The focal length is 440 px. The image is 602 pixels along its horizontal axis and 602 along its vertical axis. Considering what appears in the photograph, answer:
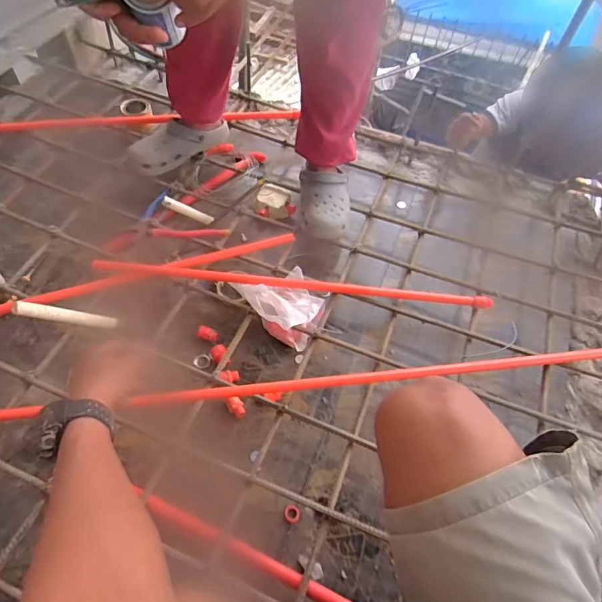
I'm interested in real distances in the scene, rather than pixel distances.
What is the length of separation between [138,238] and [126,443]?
18.03 inches

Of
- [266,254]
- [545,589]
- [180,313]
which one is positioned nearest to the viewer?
[545,589]

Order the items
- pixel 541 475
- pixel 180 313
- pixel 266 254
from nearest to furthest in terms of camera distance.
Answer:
pixel 541 475 → pixel 180 313 → pixel 266 254

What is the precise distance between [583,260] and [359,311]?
0.647 metres

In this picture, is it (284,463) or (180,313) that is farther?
(180,313)

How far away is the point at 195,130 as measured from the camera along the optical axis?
1.141 m

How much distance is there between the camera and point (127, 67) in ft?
4.805

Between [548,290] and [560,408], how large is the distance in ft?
0.974

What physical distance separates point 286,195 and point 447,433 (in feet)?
2.804

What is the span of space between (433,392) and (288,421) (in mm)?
464

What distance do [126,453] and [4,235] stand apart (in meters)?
0.676

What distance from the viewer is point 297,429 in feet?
2.887

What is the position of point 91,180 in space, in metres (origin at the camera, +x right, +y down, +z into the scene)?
(-0.585, -0.335, 1.196)

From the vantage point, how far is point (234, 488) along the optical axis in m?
0.784

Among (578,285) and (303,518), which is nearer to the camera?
(303,518)

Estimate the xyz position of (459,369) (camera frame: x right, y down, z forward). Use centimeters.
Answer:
(32.7, 14.2, 91.4)

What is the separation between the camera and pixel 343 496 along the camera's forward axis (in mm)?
818

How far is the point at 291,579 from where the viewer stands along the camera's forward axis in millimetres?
687

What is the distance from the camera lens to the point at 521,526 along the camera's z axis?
1.331ft

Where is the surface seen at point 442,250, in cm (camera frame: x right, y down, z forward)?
(39.4, -14.2, 123.7)

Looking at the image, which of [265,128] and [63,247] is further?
[265,128]

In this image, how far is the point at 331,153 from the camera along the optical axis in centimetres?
108.7

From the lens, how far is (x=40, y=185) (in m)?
1.160
